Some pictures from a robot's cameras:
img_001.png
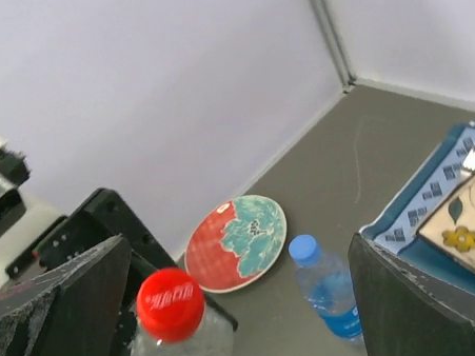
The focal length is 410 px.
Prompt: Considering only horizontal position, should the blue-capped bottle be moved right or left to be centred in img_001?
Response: left

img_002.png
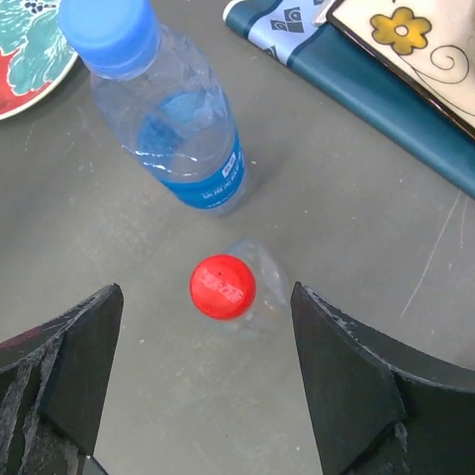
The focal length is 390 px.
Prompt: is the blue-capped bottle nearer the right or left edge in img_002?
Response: left

